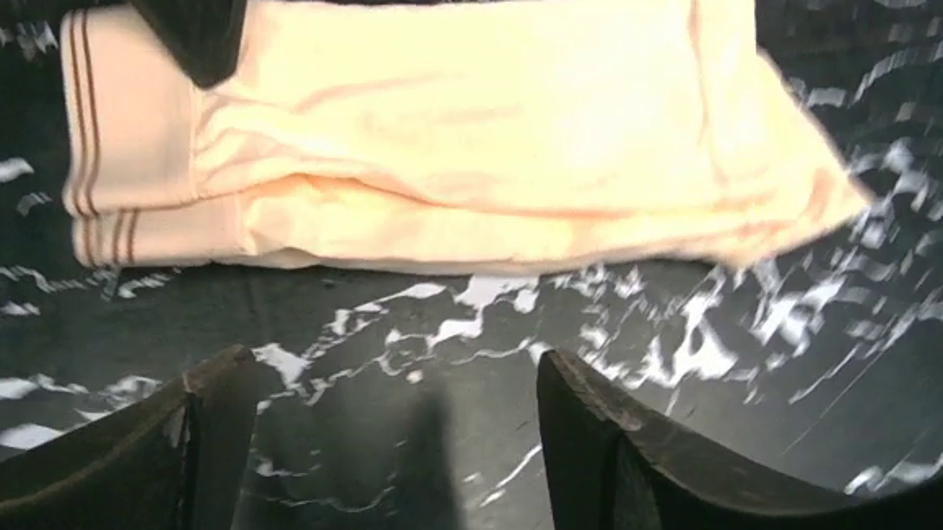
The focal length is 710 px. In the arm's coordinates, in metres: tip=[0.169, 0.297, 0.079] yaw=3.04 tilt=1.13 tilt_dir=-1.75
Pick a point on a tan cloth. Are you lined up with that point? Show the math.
Tan cloth: at (508, 137)
Going straight down, the gripper lands at: (365, 392)
Offset right in the image ≈ 0.041 m
Offset up in the image ≈ 0.078 m
Image right, in the arm's axes = (cos(yaw), sin(yaw)) = (cos(3.04), sin(3.04)) = (-0.995, 0.101)
Image up, in the arm's axes = (-sin(yaw), cos(yaw)) = (-0.101, -0.995)
Move = offset right × image right + offset up × image up = 0.041 × (-0.995, 0.101) + 0.078 × (-0.101, -0.995) = (-0.049, -0.073) m
Target = tip + move = (0.169, 0.297) + (-0.049, -0.073) = (0.120, 0.224) m
Length of the move = √((-0.049)² + (-0.073)²) = 0.088 m
Lined up (within 0.02 m)? 0.088 ≥ 0.02, so no
